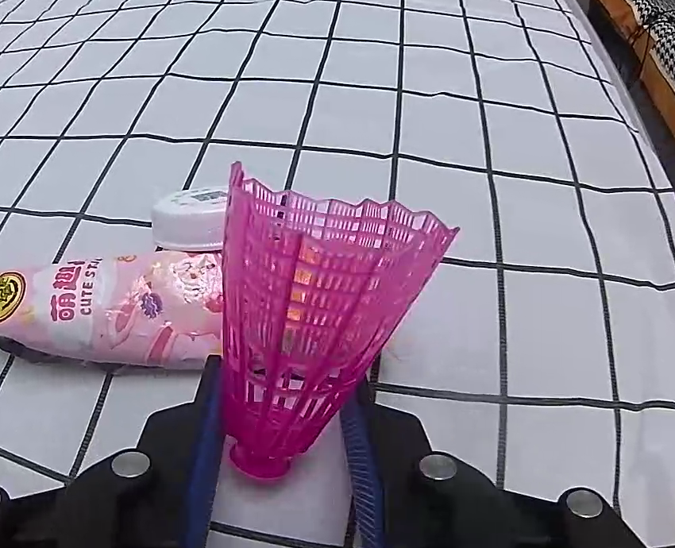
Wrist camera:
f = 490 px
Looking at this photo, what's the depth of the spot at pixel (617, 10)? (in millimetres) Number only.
1088
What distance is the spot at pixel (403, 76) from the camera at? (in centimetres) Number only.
22.3
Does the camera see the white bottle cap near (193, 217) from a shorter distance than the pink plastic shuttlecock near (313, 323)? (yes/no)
no
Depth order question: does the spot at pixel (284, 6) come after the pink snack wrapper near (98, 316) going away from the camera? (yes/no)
yes
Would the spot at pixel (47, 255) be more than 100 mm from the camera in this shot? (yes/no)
yes
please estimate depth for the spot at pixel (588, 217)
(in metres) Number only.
0.174
